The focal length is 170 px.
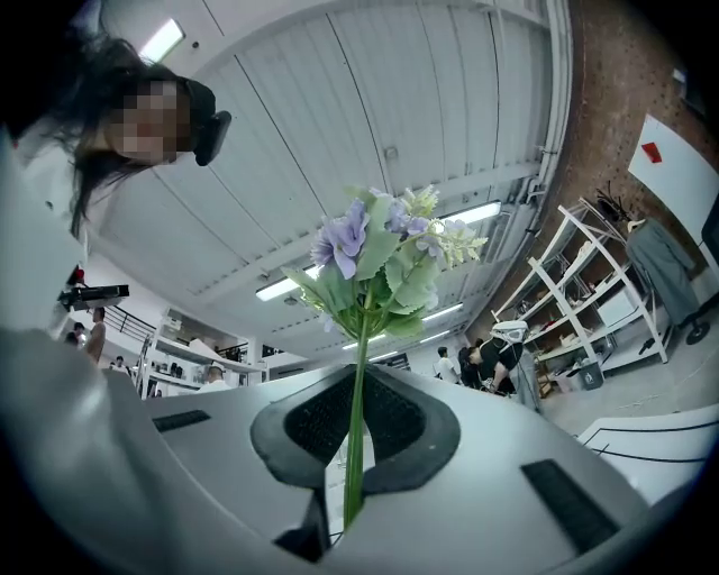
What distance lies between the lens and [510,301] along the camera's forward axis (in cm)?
265.6

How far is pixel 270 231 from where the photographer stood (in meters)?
1.765

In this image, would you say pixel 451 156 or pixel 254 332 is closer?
pixel 451 156

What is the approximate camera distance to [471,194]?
6.235 feet

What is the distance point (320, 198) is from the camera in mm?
1615

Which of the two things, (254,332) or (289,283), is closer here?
(289,283)

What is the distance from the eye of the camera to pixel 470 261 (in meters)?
3.036

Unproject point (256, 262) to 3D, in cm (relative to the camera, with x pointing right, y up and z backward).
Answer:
(-137.2, 27.0, -201.7)

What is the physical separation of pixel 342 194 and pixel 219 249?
1645mm

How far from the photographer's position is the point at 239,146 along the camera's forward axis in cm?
101.4

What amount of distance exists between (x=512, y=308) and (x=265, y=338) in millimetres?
5764

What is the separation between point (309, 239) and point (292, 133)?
1.110 metres

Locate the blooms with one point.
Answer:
(347, 235)

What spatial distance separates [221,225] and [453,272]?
12.598 ft

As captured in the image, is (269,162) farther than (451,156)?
No

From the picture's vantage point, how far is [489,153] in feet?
4.751

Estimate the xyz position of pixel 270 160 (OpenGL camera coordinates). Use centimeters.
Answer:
(-79.9, 107.7, -119.4)

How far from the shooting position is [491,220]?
2.198 m
